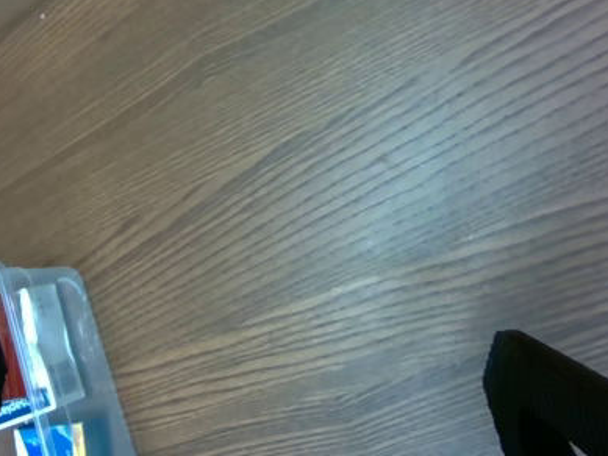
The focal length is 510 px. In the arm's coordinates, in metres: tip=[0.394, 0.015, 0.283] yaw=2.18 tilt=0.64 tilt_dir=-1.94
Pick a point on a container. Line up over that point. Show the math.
Container: at (88, 403)
Going straight down, the gripper lands at: (396, 255)
Gap right in the picture ≈ -0.242 m
Gap up in the picture ≈ -0.128 m
Picture right, in the arm's axes = (cos(yaw), sin(yaw)) = (cos(2.18), sin(2.18)) = (-0.572, 0.820)
Picture up, in the arm's axes = (-sin(yaw), cos(yaw)) = (-0.820, -0.572)
Move = gap right × picture right + gap up × picture up = -0.242 × (-0.572, 0.820) + (-0.128) × (-0.820, -0.572) = (0.243, -0.125) m
Target = tip + move = (0.394, 0.015) + (0.243, -0.125) = (0.637, -0.110) m
Distance to move = √(0.243² + (-0.125)²) = 0.273 m
Lined up to begin with (within 0.02 m)? 0.273 ≥ 0.02, so no
